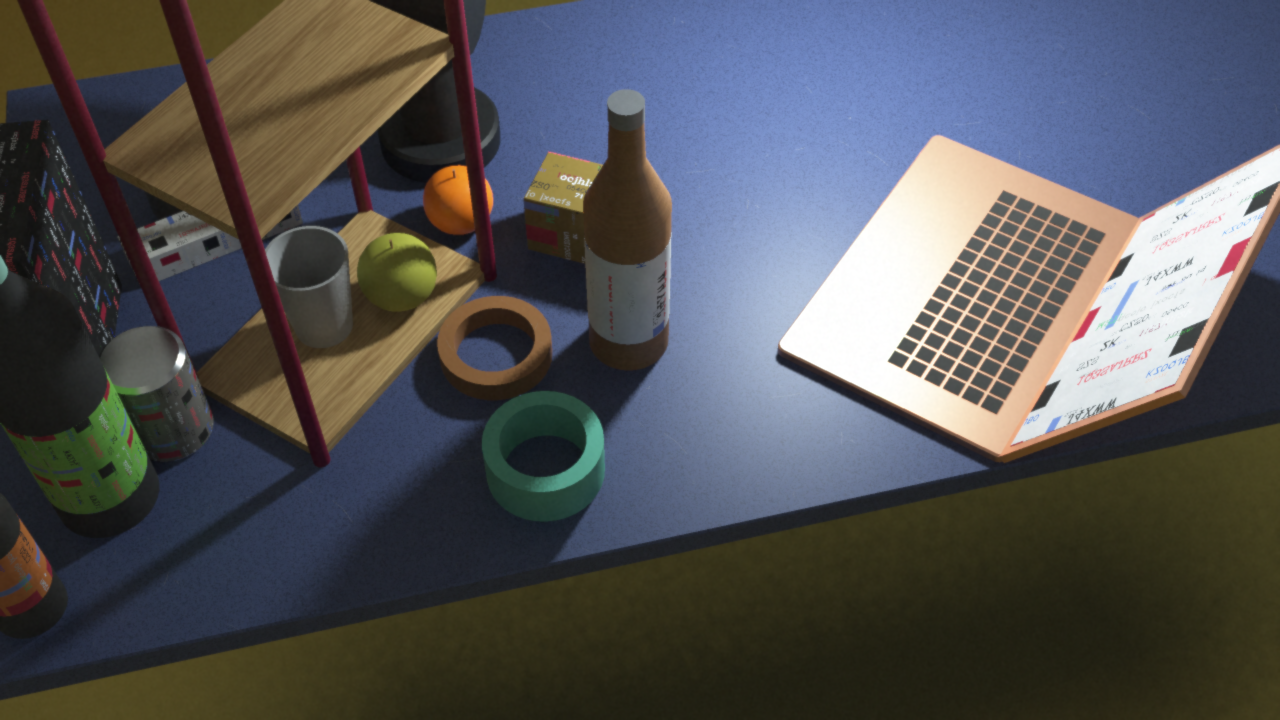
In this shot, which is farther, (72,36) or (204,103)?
(72,36)

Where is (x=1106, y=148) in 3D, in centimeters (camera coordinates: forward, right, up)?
(151.6, 49.7, 22.5)

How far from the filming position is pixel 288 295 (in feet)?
4.144

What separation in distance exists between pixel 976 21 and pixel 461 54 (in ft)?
2.379

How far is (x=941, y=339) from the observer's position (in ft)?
4.405

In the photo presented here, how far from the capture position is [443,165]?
146.1 cm

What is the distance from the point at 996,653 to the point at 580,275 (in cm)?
80.3

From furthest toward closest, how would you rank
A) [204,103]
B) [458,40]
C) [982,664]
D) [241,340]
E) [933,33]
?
[982,664], [933,33], [241,340], [458,40], [204,103]

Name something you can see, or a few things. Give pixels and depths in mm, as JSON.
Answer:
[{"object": "laptop", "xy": [1030, 299], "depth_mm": 1372}, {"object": "bottle", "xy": [627, 245], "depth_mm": 1198}]

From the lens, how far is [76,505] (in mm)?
1185

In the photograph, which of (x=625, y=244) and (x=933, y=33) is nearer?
(x=625, y=244)

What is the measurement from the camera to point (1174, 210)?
1376mm

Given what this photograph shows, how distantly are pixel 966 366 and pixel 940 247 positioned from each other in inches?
5.88

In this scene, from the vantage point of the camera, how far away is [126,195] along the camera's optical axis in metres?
1.476

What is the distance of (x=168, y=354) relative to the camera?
121.0cm

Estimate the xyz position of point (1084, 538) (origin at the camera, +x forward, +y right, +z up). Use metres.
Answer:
(1.922, 0.601, -0.241)

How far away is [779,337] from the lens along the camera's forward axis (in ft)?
4.465

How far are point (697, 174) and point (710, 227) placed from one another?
3.00 inches
